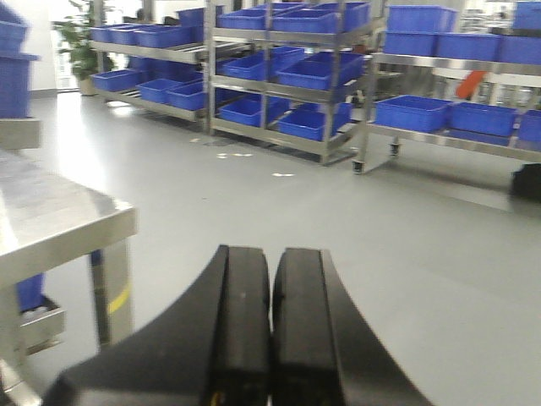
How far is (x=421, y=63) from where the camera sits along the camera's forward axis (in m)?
2.647

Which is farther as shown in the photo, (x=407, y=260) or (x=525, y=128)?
(x=525, y=128)

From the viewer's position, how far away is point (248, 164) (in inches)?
123.52

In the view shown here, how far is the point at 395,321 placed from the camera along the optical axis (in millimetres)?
1511

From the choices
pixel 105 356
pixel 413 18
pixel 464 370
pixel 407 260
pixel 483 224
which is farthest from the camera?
pixel 413 18

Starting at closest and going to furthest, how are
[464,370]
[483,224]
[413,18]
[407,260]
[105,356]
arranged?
[105,356] < [464,370] < [407,260] < [483,224] < [413,18]

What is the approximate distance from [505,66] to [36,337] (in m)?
2.617

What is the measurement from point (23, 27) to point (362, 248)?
5.390 ft

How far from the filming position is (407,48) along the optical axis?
2.704m

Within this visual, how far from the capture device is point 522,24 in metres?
2.434

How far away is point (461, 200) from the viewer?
263.6cm

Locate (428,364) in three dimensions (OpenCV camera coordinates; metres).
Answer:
(0.527, 0.568, 1.320)

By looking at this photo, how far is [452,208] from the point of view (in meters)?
2.511

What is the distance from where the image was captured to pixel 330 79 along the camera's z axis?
2.979 meters

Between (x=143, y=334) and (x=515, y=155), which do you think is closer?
(x=143, y=334)

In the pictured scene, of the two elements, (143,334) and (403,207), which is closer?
(143,334)

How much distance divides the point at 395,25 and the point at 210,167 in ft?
5.120

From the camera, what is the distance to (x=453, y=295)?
1.682 m

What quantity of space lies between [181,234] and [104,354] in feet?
6.703

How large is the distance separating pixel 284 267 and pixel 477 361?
1521mm

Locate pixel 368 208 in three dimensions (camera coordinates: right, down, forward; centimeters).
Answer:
(63.6, 14.5, 246.2)

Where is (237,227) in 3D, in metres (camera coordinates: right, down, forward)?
(-0.120, 0.225, 2.172)
